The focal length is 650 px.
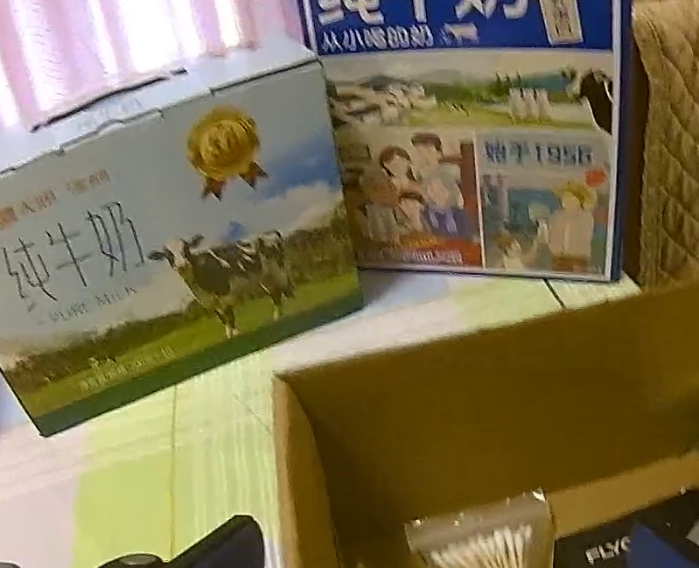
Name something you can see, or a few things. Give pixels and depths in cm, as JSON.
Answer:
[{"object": "open brown cardboard box", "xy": [555, 371], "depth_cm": 28.4}]

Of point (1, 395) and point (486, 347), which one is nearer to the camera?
point (486, 347)

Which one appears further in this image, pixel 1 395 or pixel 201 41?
pixel 201 41

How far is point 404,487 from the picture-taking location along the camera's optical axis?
31.5cm

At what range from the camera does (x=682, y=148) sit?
546 millimetres

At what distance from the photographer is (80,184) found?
0.382 m

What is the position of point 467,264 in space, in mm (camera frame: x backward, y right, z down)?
(-520, 94, -16)

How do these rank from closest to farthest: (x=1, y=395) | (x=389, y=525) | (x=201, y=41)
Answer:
(x=389, y=525) → (x=1, y=395) → (x=201, y=41)

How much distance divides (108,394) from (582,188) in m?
0.377

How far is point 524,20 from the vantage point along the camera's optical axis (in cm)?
39.4

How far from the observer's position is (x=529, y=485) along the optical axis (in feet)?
1.080

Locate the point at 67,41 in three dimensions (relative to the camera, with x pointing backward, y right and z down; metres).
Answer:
(-1.190, -0.586, -0.504)

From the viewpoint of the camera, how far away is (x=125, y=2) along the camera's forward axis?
3.901 feet

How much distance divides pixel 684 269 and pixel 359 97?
0.364 m

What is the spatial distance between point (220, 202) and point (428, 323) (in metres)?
0.178

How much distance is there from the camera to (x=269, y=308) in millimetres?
479

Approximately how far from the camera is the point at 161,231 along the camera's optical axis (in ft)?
1.373

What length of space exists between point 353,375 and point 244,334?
227mm
